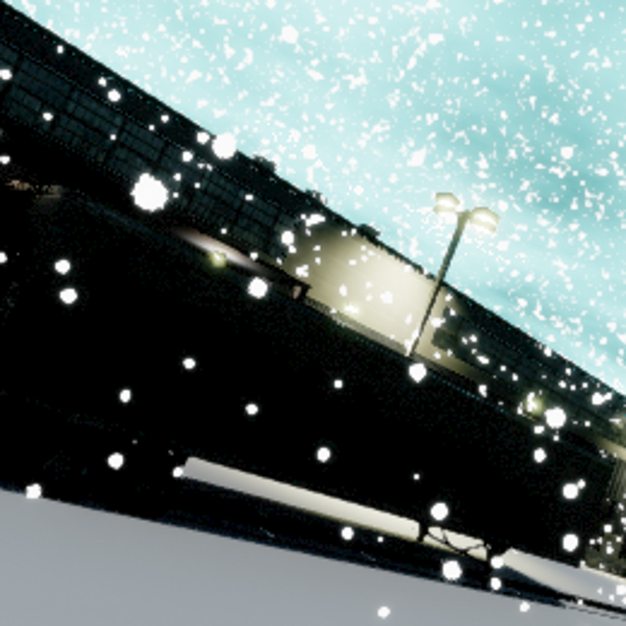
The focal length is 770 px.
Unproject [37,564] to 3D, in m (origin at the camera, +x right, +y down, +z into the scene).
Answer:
(-2.66, 2.52, 8.10)

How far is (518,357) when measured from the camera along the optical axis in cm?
3048

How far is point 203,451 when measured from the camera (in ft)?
39.8

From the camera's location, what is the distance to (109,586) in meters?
8.24

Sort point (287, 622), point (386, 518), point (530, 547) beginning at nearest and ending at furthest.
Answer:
point (287, 622)
point (530, 547)
point (386, 518)

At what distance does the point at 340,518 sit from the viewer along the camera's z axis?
1755 centimetres

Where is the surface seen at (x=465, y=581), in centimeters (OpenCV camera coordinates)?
(351, 600, 1677)

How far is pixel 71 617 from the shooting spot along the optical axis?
7063mm

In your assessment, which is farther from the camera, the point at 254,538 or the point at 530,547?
the point at 530,547

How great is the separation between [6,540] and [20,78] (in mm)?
13594

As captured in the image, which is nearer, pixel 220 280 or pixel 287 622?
pixel 287 622

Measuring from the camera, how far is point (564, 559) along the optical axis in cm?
1857

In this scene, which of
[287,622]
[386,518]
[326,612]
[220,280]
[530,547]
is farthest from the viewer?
[386,518]

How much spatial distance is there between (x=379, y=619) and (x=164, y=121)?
13901 mm

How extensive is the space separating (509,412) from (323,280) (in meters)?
9.43

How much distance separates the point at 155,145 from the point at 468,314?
1308 centimetres

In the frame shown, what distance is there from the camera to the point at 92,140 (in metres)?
20.2

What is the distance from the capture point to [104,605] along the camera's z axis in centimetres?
765

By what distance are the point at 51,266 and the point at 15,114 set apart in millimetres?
10203

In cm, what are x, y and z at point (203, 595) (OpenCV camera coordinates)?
(-117, 326, 904)

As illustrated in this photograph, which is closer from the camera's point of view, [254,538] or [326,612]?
[326,612]

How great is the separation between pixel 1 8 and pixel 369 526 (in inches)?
569

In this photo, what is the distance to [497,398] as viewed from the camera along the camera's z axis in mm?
29875
